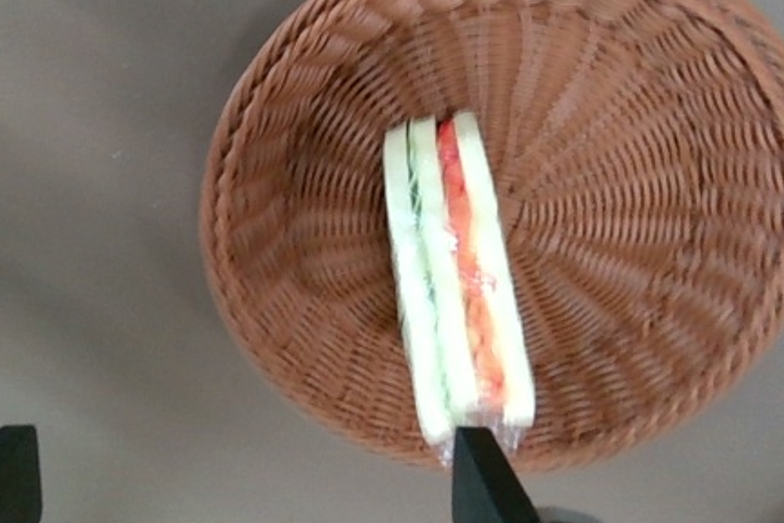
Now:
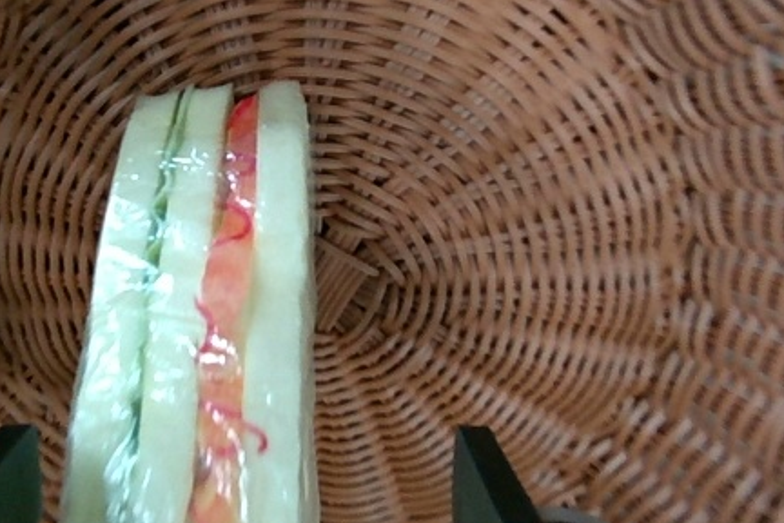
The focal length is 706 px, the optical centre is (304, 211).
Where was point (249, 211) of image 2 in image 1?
[461, 181]
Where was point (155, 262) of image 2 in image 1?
[422, 212]
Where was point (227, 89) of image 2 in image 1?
[433, 120]
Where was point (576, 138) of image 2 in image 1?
[623, 112]
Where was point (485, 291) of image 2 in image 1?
[584, 205]
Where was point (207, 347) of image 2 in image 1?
[458, 247]
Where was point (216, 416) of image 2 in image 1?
[470, 276]
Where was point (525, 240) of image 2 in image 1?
[603, 172]
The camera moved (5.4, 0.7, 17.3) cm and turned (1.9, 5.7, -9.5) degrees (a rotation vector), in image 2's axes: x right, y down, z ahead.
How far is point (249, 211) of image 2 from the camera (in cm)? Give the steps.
Same point in image 1: (461, 181)
Lens distortion: small
Without the rotation = (461, 181) rotated by (-1.9, -5.7, 9.5) degrees = (390, 225)
Shift in x = 390 - 249 = 141 px
Pixels from centre = 390 - 304 = 86 px
Depth = (focal length × move right - pixels from centre × move ahead) / shift = (706 × 5.4 - 86 × 17.3) / 141 = (3812.4 - 1487.8) / 141 = 2324.6 / 141 = 16.5 cm
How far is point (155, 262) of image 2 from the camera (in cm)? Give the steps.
Same point in image 1: (422, 212)
Lens distortion: small
Without the rotation = (422, 212) rotated by (-1.9, -5.7, 9.5) degrees = (347, 249)
Shift in x = 347 - 155 = 192 px
Pixels from centre = 347 - 304 = 43 px
Depth = (focal length × move right - pixels from centre × move ahead) / shift = (706 × 5.4 - 43 × 17.3) / 192 = (3812.4 - 743.9) / 192 = 3068.5 / 192 = 16.0 cm
